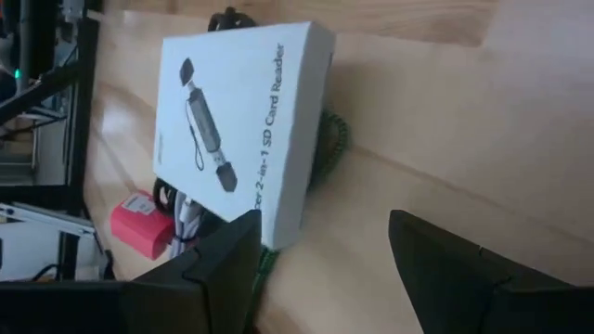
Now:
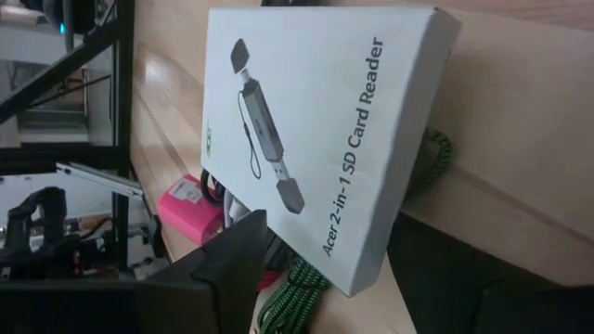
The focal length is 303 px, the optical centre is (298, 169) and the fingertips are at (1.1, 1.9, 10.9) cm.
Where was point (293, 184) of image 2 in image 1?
[229, 166]
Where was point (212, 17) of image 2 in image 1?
[165, 45]
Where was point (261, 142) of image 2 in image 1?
[203, 137]
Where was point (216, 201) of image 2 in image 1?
[168, 212]
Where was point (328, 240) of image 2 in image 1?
[255, 205]
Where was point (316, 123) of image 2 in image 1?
[243, 113]
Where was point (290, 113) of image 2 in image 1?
[225, 109]
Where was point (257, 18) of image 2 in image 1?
[200, 41]
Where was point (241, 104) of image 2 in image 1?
[188, 110]
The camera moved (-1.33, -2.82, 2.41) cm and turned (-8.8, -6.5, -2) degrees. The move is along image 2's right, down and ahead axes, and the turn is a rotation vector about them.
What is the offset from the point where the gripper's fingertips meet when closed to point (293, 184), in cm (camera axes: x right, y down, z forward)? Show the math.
Match in image 1: (229, 166)
Lens distortion: small
Corrected for the turn = (229, 166) rotated by (8.8, 6.5, 2) degrees = (265, 118)
Parallax in y = 118 - 184 = -66 px
Pixels from centre = 118 - 169 = -51 px
Depth = (focal length × move down - pixels from centre × move ahead) / parallax = (303 × (-2.82) - (-51) × 2.41) / (-66) = (-854.46 - (-122.91)) / (-66) = -731.55 / (-66) = 11.1 cm
Right of the camera = (x - centre x) × depth / focal length = (293 - 298) × 11.1 / 303 = -0.2 cm
Down from the camera = (y - centre y) × depth / focal length = (184 - 169) × 11.1 / 303 = 0.5 cm
Offset = (right, down, depth) - fingertips = (-0.2, 0.5, 11.1) - (1.1, 1.9, 10.9) = (-1.3, -1.4, 0.2) cm
Between the fingers? maybe
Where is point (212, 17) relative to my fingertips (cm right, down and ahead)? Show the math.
Match in image 1: (165, 45)
Lens distortion: small
Corrected for the turn = (165, 45) rotated by (8.8, 6.5, 2) degrees = (201, -11)
Parallax in y = -11 - 17 = -28 px
Pixels from centre = -11 - 169 = -180 px
Depth = (focal length × move down - pixels from centre × move ahead) / parallax = (303 × (-2.82) - (-180) × 2.41) / (-28) = (-854.46 - (-433.8)) / (-28) = -420.66 / (-28) = 15.0 cm
Right of the camera = (x - centre x) × depth / focal length = (212 - 298) × 15.0 / 303 = -4.3 cm
Down from the camera = (y - centre y) × depth / focal length = (17 - 169) × 15.0 / 303 = -7.5 cm
Offset = (right, down, depth) - fingertips = (-4.3, -7.5, 15.0) - (1.1, 1.9, 10.9) = (-5.4, -9.4, 4.1) cm
Between the fingers? no
